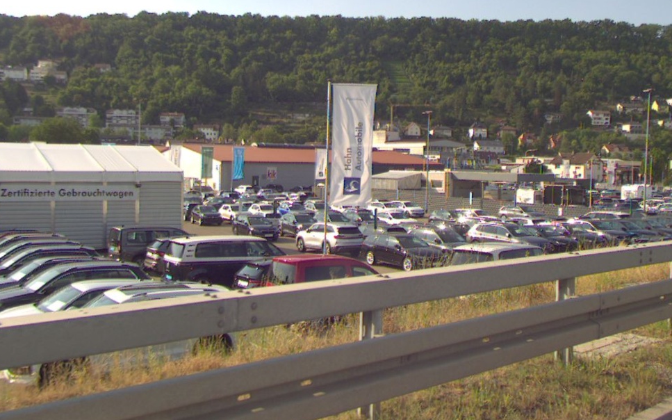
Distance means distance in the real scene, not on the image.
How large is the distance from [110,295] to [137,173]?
2292 cm

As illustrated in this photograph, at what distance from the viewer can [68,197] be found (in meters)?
33.6

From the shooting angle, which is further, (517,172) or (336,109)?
(517,172)

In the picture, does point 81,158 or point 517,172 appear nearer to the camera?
point 81,158

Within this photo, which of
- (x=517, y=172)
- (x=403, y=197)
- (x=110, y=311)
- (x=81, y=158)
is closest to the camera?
(x=110, y=311)

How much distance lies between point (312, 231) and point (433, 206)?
1634 inches

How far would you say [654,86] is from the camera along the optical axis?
50.8 metres

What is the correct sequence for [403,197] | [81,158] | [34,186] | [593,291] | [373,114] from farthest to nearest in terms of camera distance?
[403,197] > [81,158] > [34,186] > [373,114] > [593,291]

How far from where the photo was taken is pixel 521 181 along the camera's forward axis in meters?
72.4

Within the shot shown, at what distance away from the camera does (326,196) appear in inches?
920

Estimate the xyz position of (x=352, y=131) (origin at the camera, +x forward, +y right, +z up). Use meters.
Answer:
(23.23, 0.56, 2.58)

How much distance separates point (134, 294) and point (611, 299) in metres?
9.01

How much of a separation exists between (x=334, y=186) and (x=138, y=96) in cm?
3988

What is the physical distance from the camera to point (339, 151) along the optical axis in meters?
23.4

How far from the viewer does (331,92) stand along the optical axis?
76.5 ft

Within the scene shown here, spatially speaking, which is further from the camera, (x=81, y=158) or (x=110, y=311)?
(x=81, y=158)

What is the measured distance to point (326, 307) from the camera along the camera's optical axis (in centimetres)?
1817

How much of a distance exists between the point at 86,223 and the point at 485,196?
169ft

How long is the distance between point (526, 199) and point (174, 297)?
202ft

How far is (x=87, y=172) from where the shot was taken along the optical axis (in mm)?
34008

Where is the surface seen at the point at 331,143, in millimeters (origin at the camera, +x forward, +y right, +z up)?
(23531, -163, 2202)

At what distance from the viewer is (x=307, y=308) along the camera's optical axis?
17.6m

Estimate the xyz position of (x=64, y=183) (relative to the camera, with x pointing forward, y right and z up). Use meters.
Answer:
(33.45, -13.26, 1.24)
